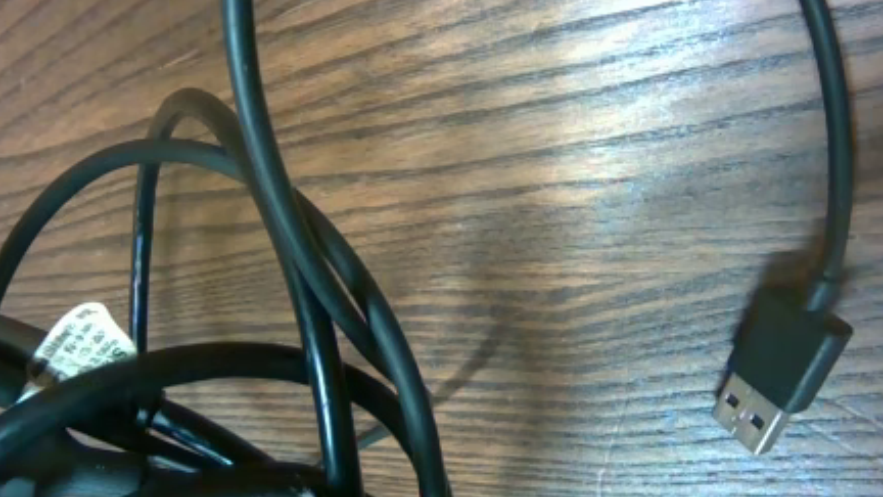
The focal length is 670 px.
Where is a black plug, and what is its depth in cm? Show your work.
Location: (792, 338)
Endpoints: (734, 348), (813, 394)
Span in the image = sqrt((813 - 734)^2 + (394 - 348)^2) = 91 px
Physical span ≈ 1.6 cm
Distance = focal length * physical span / span in the image = 670 * 1.6 / 91 = 11.8 cm
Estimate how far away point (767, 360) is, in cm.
12.0
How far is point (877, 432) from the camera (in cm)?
12.2
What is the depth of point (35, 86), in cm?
20.1
